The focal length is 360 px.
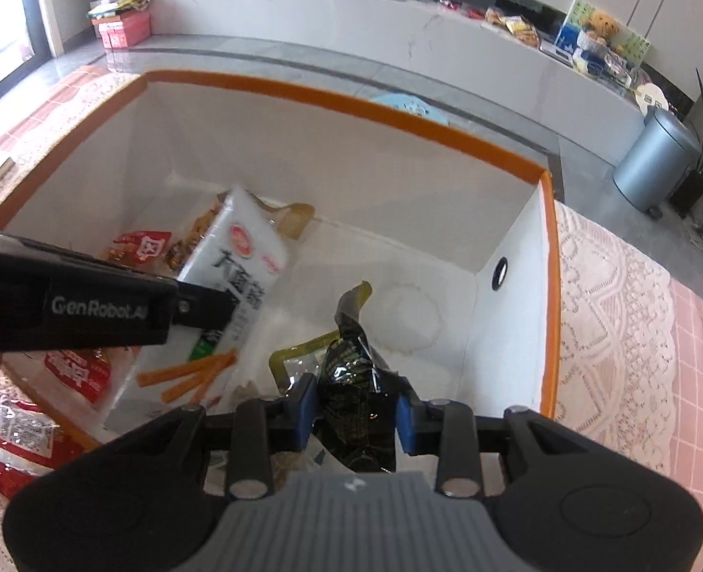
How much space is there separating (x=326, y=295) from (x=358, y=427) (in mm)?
136

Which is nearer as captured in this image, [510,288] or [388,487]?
[388,487]

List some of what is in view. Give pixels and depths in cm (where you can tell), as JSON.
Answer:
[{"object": "box", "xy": [342, 100], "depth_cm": 19.2}, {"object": "window", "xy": [5, 28]}, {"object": "white snack packet", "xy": [245, 264], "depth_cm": 18.1}]

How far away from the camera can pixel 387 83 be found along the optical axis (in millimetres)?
1227

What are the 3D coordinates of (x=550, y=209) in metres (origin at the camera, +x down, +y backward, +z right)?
(-0.041, -0.168, 0.105)

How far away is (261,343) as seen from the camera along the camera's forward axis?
0.745ft

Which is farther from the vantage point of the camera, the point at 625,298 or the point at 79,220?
the point at 625,298

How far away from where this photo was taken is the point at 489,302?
224mm

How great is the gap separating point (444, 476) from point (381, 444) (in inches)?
2.60

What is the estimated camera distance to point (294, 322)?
23.7 cm

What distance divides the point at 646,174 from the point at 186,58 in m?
1.963

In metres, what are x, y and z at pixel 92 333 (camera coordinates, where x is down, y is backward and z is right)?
(0.012, -0.080, -0.071)

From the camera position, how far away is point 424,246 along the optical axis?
0.266m

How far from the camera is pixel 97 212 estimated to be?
0.715 feet

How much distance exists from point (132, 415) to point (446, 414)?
13.6 centimetres

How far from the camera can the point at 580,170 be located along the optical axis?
44.15 inches

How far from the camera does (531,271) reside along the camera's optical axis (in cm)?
17.0

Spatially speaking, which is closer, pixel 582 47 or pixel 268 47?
pixel 582 47
